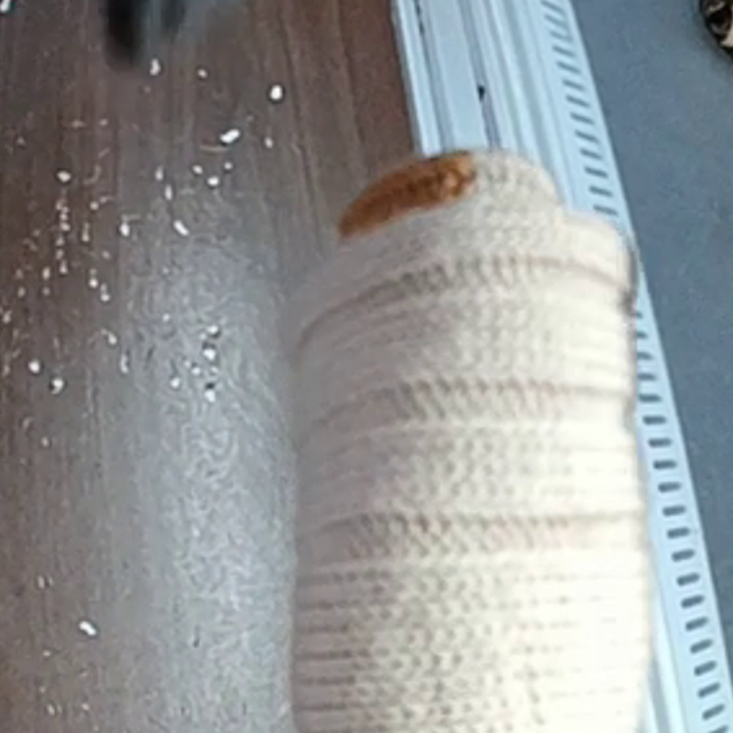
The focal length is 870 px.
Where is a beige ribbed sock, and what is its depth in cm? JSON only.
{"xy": [470, 584], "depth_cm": 6.4}
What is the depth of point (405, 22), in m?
0.409
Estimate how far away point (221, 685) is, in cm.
25.2
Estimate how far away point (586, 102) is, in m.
0.471
